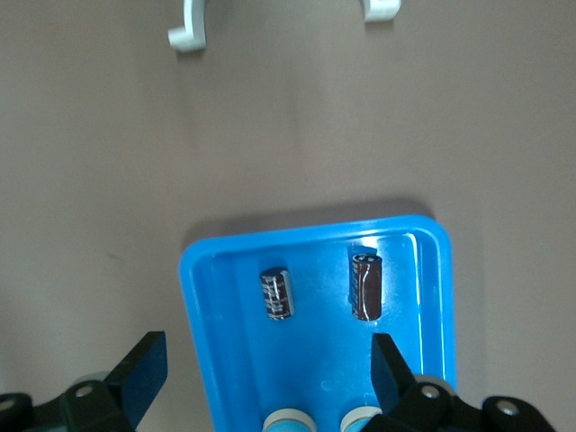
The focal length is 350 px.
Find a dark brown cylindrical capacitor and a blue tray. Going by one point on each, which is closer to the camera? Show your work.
Dark brown cylindrical capacitor: at (366, 265), depth ≈ 33.5 cm
Blue tray: at (304, 362), depth ≈ 39.2 cm
Compare the depths: 33.5 < 39.2
Closer to the camera: dark brown cylindrical capacitor
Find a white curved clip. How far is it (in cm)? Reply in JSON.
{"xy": [189, 38], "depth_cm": 30.4}
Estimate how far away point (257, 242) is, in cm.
33.1
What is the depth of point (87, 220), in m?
0.372
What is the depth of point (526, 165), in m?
0.330
